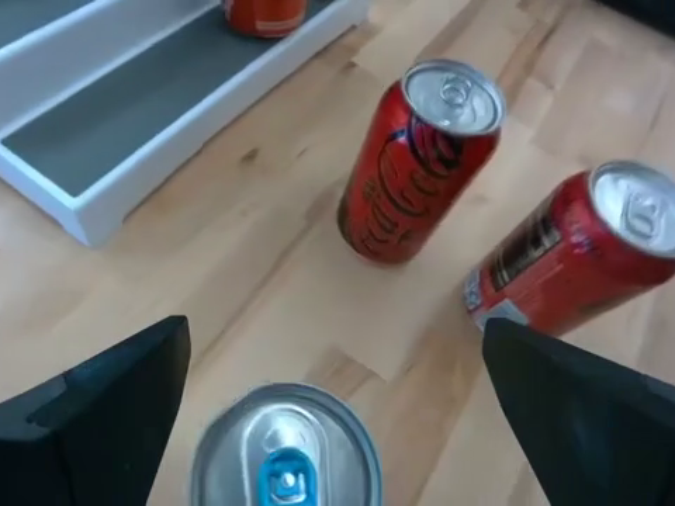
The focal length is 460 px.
**Question:** The red cola can at (431, 141) stays put; if you carried the plain red can at (266, 21) there, would you move it right or left across the image?
**Answer:** Right.

**Question:** After the gripper moves 30 cm in its pointing direction, are the fingertips short of the point level with the red cola can at (431, 141)? Reply YES or NO.
**Answer:** NO.

**Question:** For the plain red can at (266, 21) to reach the red cola can at (431, 141), which depth direction relative to the camera is needed: farther or closer?
**Answer:** Closer.

**Question:** Based on this camera view, which vertical direction (up or down) moves the gripper toward the red cola can at (431, 141)?
**Answer:** Up.

**Question:** Which is it in the photo: is the plain red can at (266, 21) up or down from the red cola can at (431, 141)?
**Answer:** Up.

